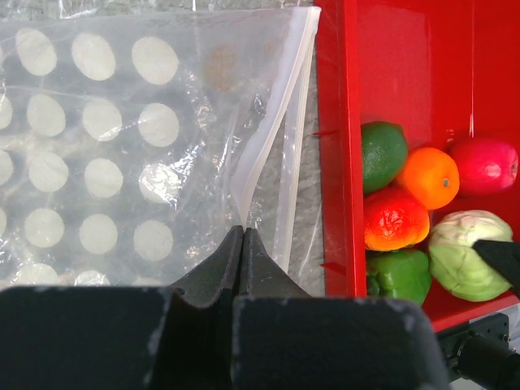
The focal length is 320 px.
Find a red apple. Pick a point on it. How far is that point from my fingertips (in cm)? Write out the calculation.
Where the fingertips would meet: at (246, 234), depth ≈ 14.9 cm
Red apple: at (486, 162), depth ≈ 37.8 cm
Ahead = object depth - fingertip depth = 37.8 - 14.9 = 22.9 cm
Right of the fingertips ≈ 27.9 cm
Down from the fingertips ≈ -6.0 cm
Straight-line distance = √(ahead² + right² + down²) = √(22.9² + 27.9² + (-6.0)²) = 36.6 cm
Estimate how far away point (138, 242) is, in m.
0.291
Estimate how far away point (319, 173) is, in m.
0.362
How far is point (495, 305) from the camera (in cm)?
37.3
